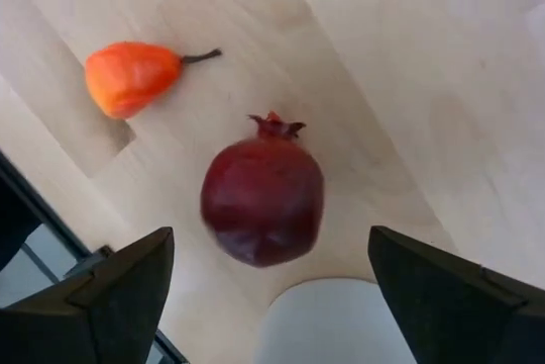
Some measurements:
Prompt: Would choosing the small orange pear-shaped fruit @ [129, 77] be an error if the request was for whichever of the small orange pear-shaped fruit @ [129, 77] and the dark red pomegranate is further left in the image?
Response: no

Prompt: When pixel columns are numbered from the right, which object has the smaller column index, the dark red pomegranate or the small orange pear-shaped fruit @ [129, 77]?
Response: the dark red pomegranate

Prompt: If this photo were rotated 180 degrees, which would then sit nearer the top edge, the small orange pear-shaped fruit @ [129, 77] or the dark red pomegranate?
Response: the dark red pomegranate

